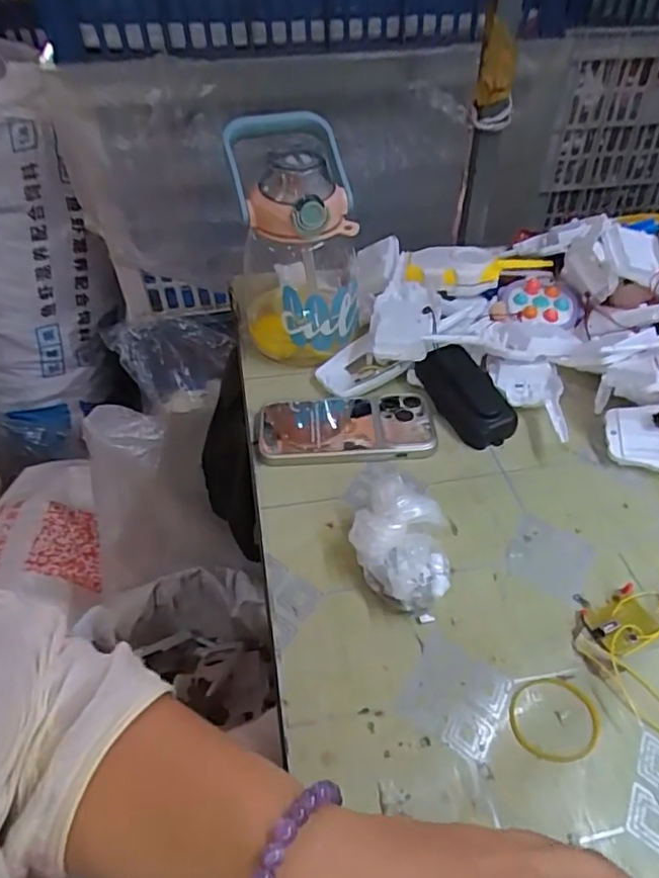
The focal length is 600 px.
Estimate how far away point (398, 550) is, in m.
0.38
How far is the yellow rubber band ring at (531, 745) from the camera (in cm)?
34.1
